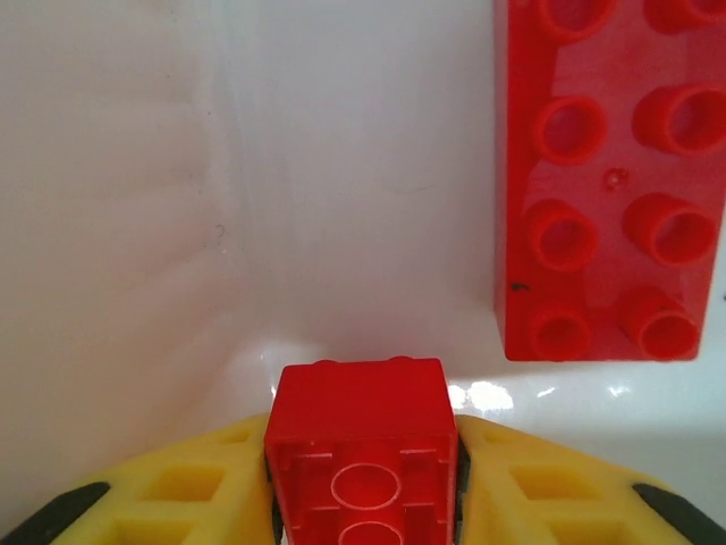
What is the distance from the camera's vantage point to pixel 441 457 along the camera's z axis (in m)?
0.078

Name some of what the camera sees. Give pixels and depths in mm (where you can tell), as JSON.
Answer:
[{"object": "long red brick", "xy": [613, 170], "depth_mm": 68}, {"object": "white bin", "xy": [170, 227]}, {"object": "small red brick", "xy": [357, 432], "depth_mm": 77}]

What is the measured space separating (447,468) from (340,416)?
2.1 centimetres

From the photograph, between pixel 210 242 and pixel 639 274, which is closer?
pixel 639 274

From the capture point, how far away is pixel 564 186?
0.071 metres

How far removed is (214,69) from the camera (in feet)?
0.280

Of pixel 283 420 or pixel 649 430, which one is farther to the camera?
pixel 649 430

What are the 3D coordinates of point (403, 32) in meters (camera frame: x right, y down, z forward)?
(0.007, -0.044, 0.082)

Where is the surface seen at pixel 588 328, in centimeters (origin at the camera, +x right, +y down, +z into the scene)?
(3.8, 1.0, 7.6)

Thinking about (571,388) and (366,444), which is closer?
(366,444)

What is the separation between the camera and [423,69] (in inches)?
3.29

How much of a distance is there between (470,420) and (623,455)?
4.9 cm

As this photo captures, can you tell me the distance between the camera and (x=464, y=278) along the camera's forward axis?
97mm

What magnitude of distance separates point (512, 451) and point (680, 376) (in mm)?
51

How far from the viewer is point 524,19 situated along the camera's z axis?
0.064 metres

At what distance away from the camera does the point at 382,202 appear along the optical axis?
0.307ft

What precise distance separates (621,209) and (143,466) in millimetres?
85

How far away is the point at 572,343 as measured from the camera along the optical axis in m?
0.077
